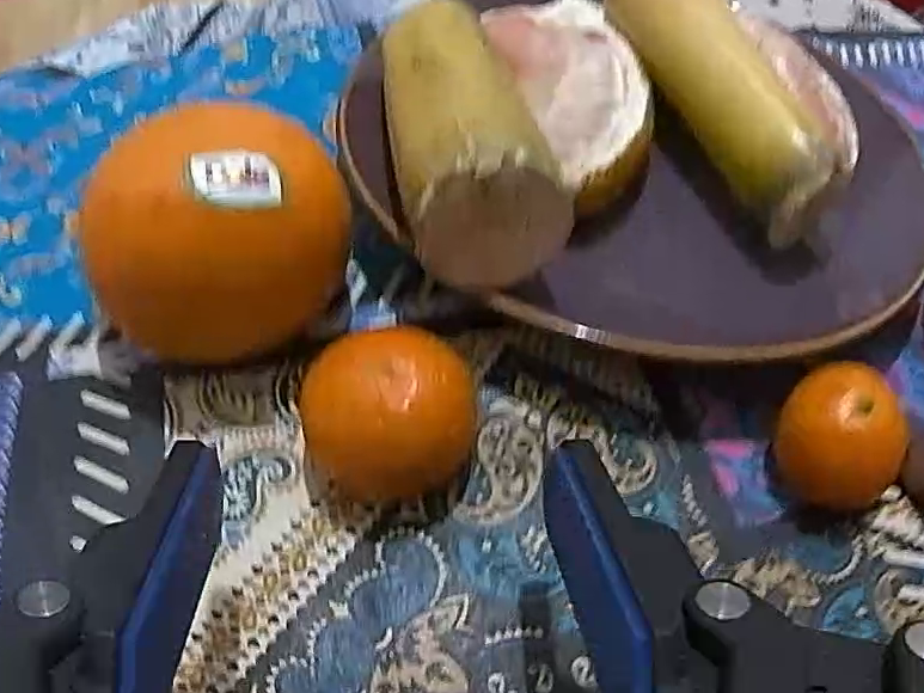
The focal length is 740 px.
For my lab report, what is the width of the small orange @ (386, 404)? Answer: 35 millimetres
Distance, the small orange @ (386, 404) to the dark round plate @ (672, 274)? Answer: 94 millimetres
